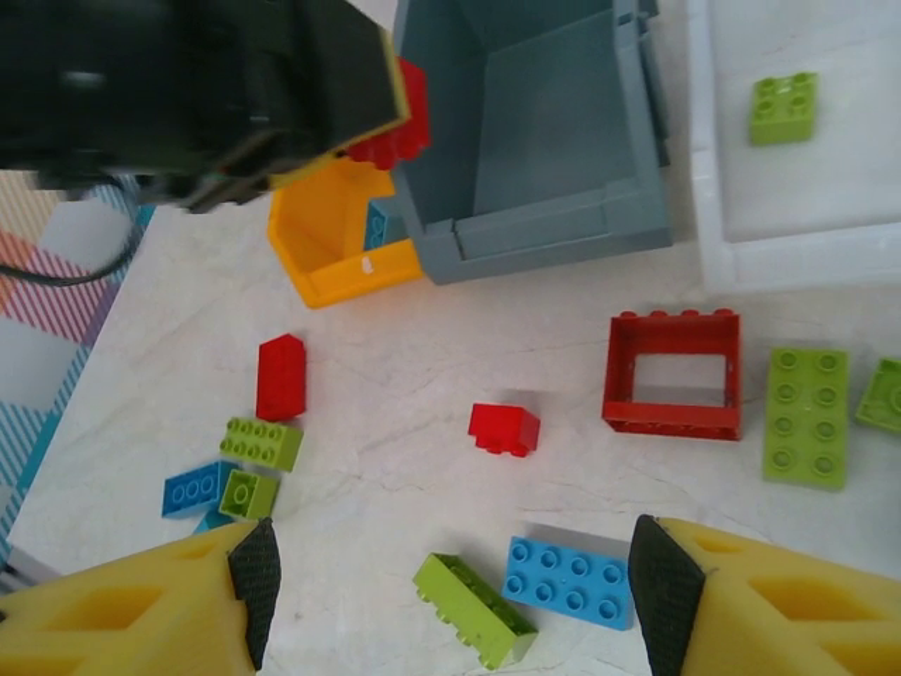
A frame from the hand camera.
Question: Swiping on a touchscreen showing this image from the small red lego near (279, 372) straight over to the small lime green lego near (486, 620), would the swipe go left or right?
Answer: Right

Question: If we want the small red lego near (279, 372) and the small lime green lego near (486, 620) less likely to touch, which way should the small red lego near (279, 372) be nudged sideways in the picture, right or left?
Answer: Left

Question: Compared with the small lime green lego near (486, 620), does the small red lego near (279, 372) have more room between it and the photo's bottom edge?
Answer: Yes

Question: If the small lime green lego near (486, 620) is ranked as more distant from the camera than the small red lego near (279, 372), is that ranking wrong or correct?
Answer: Wrong

